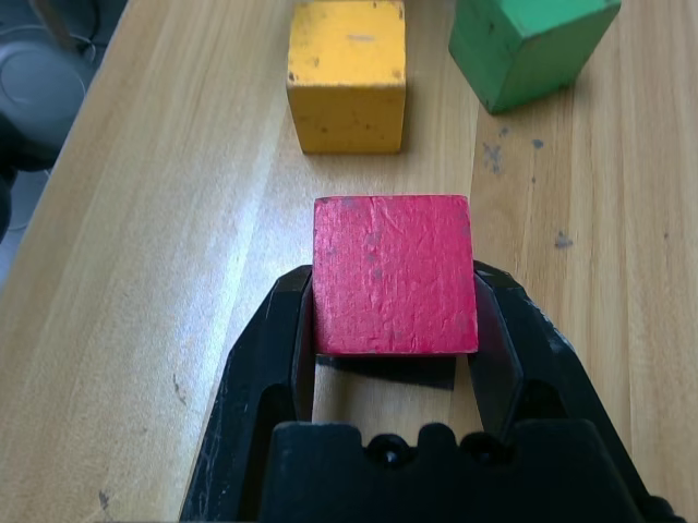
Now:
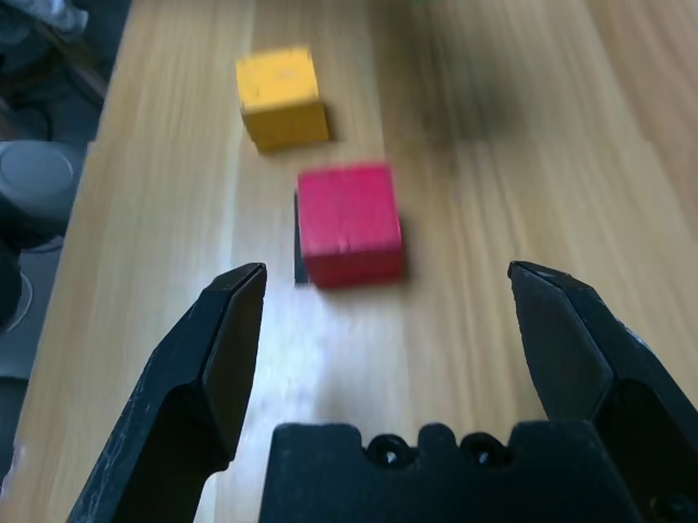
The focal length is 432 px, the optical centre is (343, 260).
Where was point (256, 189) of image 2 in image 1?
[289, 198]
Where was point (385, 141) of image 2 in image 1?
[481, 163]
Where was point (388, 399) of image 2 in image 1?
out of view
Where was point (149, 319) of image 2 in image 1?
[111, 362]
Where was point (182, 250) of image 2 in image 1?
[173, 268]
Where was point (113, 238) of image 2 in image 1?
[86, 229]
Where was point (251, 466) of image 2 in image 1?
out of view
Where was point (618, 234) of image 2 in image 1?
out of view
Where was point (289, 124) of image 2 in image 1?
[352, 117]
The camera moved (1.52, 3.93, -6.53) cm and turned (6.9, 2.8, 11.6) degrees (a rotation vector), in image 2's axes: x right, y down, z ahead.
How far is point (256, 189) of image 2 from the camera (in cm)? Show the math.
In image 1: (289, 198)
Lens distortion: small
Without the rotation = (289, 198) rotated by (-6.9, -2.8, -11.6) degrees = (262, 264)
Shift in y = 264 - 189 = 75 px
Pixels from centre = 264 - 260 = 4 px
Depth = (focal length * move down - pixels from centre * move ahead) / shift = (432 * 3.93 - 4 * (-6.53)) / 75 = (1697.76 - (-26.12)) / 75 = 1723.88 / 75 = 23.0 cm
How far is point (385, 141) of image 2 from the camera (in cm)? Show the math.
In image 1: (481, 163)
Lens distortion: small
Without the rotation = (481, 163) rotated by (-6.9, -2.8, -11.6) degrees = (439, 194)
Shift in x = 439 - 385 = 54 px
Pixels from centre = 439 - 343 = 96 px
Depth = (focal length * move right - pixels from centre * move ahead) / shift = (432 * 1.52 - 96 * (-6.53)) / 54 = (656.64 - (-626.88)) / 54 = 1283.52 / 54 = 23.8 cm
